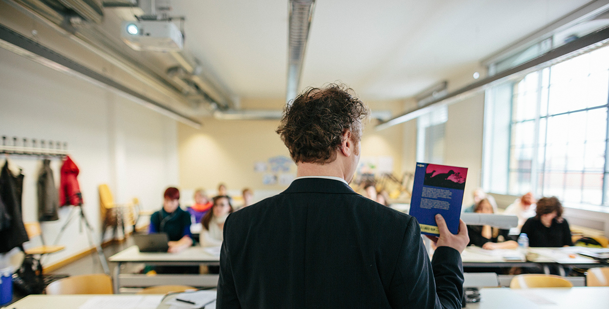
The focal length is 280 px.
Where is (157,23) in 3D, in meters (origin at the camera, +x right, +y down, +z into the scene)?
(-1.54, -1.37, 2.92)

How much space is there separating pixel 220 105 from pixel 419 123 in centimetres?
630

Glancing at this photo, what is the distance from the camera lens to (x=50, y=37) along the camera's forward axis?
14.4 ft

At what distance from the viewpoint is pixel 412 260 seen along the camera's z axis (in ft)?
2.39

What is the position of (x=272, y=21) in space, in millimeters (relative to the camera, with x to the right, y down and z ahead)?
(-474, -1961, 4117)

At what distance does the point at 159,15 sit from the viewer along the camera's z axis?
12.1 feet

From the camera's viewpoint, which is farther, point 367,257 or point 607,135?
point 607,135

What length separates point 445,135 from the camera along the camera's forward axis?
24.2 ft

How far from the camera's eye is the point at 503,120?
18.4 ft

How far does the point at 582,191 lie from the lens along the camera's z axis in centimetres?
425

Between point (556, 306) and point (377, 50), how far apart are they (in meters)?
4.42

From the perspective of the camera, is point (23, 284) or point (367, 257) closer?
point (367, 257)

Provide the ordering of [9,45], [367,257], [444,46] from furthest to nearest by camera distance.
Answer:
[444,46] → [9,45] → [367,257]

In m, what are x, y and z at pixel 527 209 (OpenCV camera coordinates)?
(3.67, 0.90, 4.58)

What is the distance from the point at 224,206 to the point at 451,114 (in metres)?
5.95

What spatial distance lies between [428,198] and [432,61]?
5479 mm

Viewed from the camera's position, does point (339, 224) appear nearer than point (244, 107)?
Yes

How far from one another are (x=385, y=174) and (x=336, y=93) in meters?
9.09

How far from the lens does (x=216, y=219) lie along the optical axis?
141 inches

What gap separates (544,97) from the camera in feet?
15.6

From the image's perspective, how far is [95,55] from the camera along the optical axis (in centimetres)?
538

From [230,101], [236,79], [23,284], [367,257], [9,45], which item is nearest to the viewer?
[367,257]

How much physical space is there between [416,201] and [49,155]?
5.69 meters
